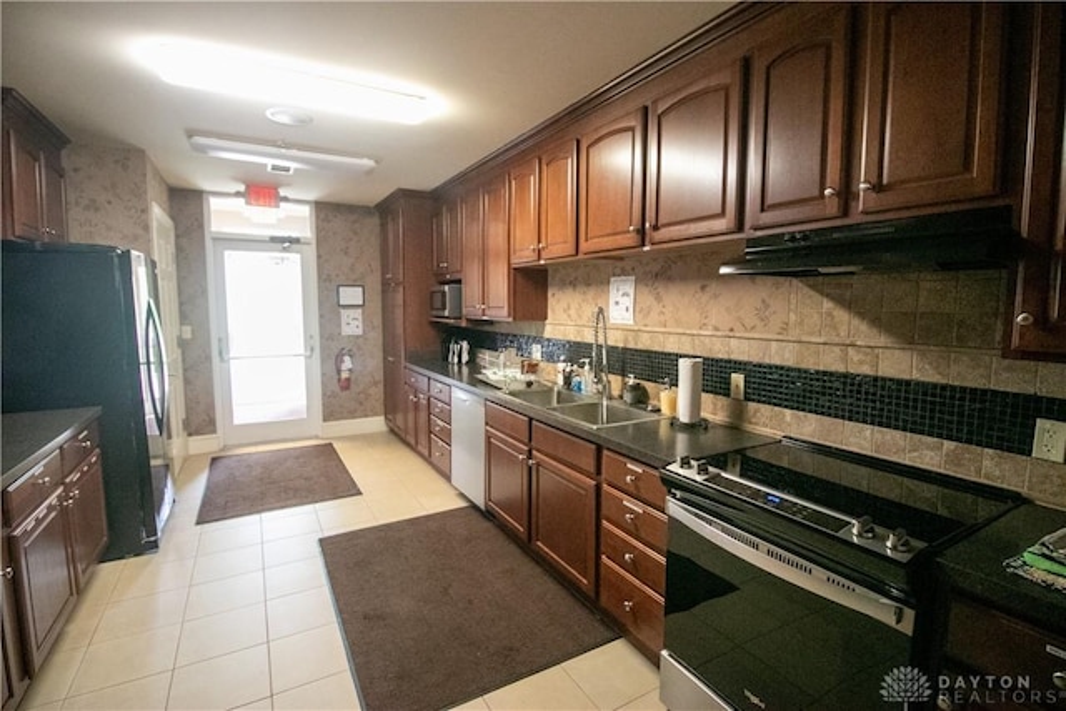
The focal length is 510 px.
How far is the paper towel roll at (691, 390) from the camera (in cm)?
229.3
